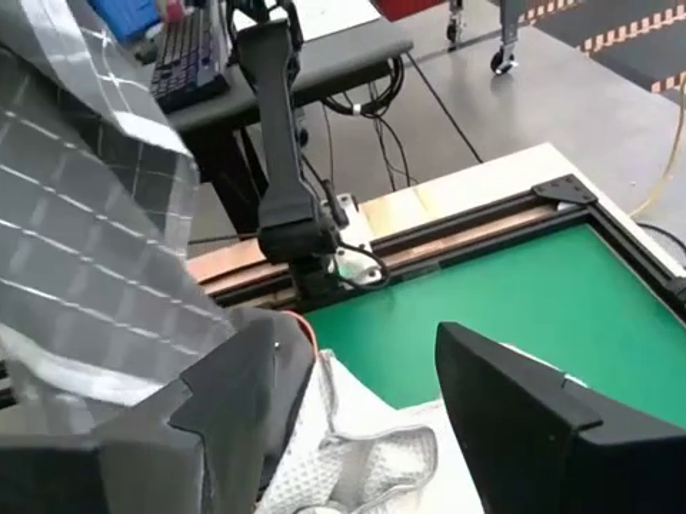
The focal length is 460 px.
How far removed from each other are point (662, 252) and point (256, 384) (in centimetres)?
61.0

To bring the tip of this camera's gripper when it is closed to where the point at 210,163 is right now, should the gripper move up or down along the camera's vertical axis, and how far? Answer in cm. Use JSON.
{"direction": "up", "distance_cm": 19.1}

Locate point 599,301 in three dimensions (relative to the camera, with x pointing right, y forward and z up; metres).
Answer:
(0.292, 0.542, -0.051)

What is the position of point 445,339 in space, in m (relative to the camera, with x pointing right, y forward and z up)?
(0.022, 0.101, -0.018)

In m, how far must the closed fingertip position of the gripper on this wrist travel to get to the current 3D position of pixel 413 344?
0.459

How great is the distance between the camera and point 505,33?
2.477 m

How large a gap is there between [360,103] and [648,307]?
3.851 ft

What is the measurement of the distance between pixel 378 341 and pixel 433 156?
1.744 meters

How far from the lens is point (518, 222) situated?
641 millimetres

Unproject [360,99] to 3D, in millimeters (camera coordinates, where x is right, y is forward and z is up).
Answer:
(56, 1507, 512)

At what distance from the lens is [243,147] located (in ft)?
2.769

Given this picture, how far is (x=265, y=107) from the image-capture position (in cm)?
54.9

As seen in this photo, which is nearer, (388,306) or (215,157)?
(388,306)

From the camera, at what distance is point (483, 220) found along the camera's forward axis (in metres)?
0.658

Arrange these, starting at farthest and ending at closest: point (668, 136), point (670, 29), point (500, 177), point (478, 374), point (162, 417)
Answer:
point (670, 29) → point (668, 136) → point (500, 177) → point (478, 374) → point (162, 417)

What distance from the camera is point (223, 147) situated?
0.825m

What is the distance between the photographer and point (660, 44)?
2.408 meters

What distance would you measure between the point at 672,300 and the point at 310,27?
796mm

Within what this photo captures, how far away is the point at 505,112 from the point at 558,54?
594mm

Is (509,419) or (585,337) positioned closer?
(509,419)

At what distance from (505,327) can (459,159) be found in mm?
1693

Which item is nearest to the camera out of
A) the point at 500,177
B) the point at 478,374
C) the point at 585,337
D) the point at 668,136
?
the point at 478,374

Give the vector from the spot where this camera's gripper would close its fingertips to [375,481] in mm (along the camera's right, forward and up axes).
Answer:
(23, 282, -171)

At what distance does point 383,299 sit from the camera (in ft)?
2.006

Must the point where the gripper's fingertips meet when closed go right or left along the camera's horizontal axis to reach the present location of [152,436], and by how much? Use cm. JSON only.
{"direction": "left", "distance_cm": 2.8}

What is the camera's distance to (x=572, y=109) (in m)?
2.212

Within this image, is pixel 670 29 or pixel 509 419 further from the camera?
pixel 670 29
